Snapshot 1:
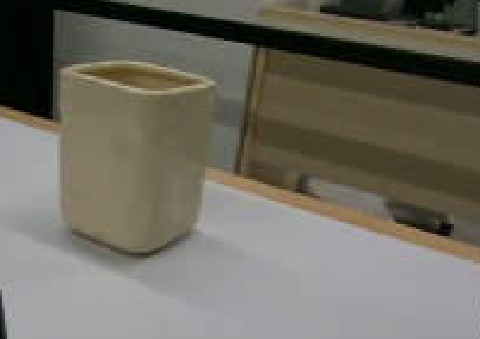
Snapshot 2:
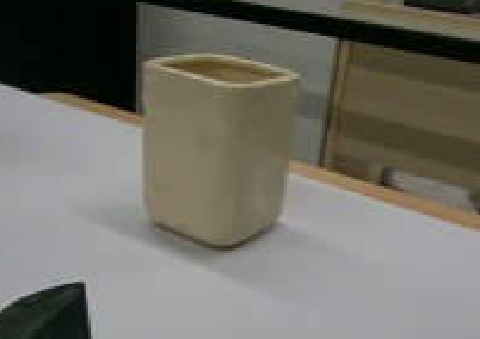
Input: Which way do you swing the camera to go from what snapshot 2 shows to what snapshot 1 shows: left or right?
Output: right
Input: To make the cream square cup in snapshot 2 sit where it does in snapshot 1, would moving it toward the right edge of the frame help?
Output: no
